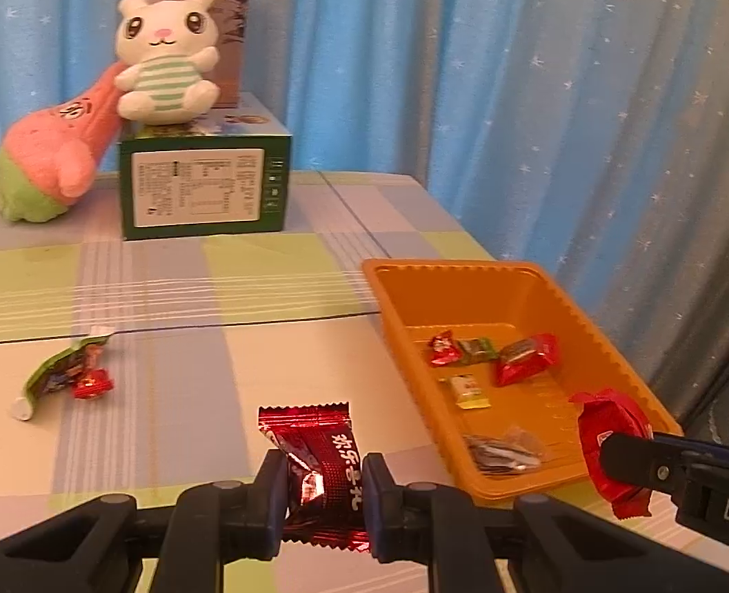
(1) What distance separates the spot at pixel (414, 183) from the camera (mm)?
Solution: roughly 906 millimetres
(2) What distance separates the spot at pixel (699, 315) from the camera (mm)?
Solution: roughly 1163 millimetres
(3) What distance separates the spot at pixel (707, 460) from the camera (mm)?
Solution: roughly 137 millimetres
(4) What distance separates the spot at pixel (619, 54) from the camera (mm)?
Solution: roughly 855 millimetres
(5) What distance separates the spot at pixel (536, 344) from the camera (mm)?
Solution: roughly 476 millimetres
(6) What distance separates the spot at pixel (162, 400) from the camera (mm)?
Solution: roughly 390 millimetres
